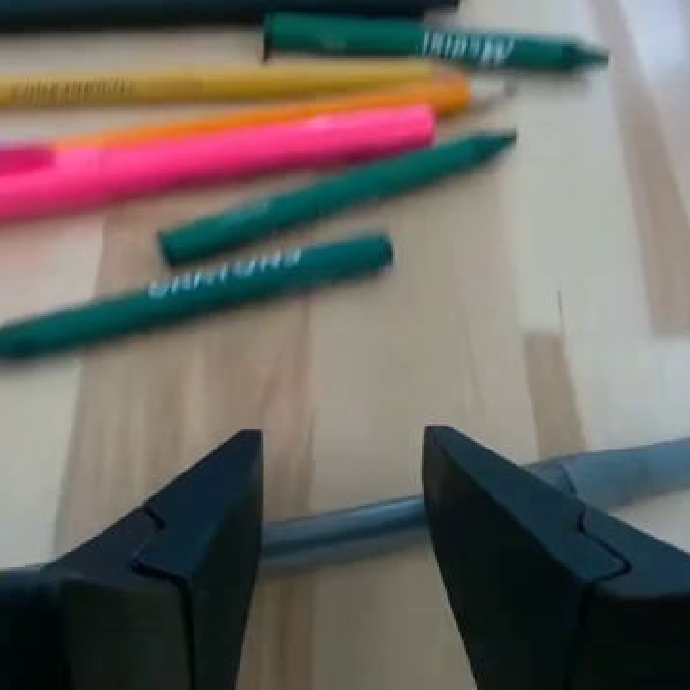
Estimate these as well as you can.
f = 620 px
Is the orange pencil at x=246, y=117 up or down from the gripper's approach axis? Up.
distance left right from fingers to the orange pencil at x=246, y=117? Left by 2.0 cm.
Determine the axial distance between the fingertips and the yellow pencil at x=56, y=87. About 5.4 cm.
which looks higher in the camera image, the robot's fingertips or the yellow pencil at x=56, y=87 The yellow pencil at x=56, y=87.
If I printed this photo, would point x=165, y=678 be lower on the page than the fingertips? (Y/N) Y.
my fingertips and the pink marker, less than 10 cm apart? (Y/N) Y.
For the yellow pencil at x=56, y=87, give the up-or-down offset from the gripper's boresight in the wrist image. Up by 6.4 cm.
